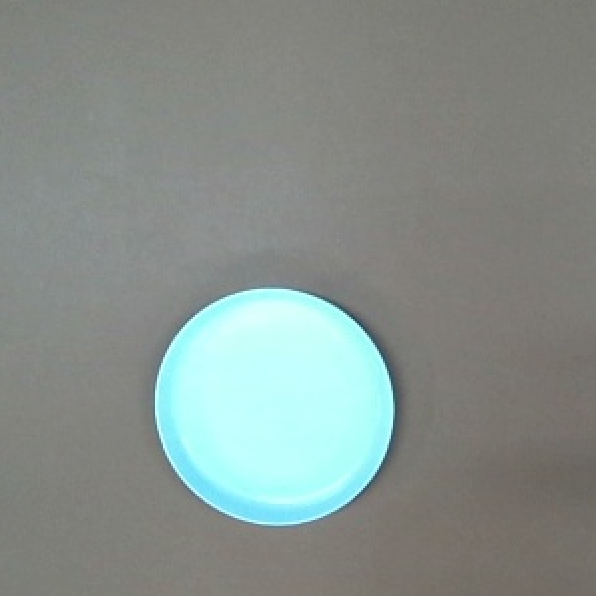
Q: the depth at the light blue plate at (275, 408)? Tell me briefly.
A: Maybe 24.3in.
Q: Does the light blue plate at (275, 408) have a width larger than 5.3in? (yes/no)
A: yes
